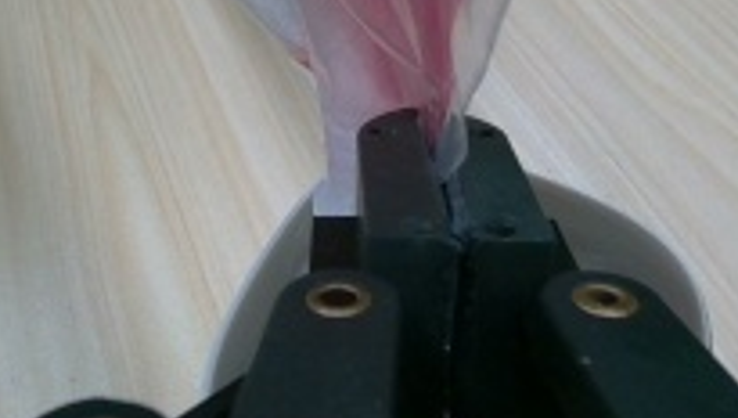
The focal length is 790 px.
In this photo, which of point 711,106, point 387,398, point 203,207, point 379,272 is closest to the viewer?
point 387,398

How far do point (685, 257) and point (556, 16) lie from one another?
0.113 meters

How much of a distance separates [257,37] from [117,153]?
0.073 meters

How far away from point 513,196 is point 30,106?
0.248 m

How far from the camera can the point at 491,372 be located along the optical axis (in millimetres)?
84

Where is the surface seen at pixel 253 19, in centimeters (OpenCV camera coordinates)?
(-4.7, -7.7, 31.3)

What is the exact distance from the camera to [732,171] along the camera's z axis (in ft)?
0.889

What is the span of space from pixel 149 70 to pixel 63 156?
0.158 feet

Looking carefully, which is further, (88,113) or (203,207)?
(88,113)

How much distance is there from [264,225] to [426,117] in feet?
0.492

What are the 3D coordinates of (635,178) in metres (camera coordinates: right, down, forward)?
(0.091, -0.011, 0.269)

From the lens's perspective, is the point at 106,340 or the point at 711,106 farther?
the point at 711,106

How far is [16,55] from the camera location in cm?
30.4

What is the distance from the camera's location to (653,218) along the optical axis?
10.27 inches

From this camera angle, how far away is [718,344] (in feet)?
0.777

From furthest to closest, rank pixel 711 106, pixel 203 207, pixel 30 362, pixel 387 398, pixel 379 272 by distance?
1. pixel 711 106
2. pixel 203 207
3. pixel 30 362
4. pixel 379 272
5. pixel 387 398

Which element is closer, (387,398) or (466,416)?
(387,398)

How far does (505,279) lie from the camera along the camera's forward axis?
8.2 cm

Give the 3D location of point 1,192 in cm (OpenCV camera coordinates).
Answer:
(-12.7, -0.6, 26.9)

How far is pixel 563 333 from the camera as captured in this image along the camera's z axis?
7.0 centimetres

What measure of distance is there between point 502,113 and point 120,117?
0.462ft

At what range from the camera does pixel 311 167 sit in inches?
10.76

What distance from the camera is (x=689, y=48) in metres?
0.303
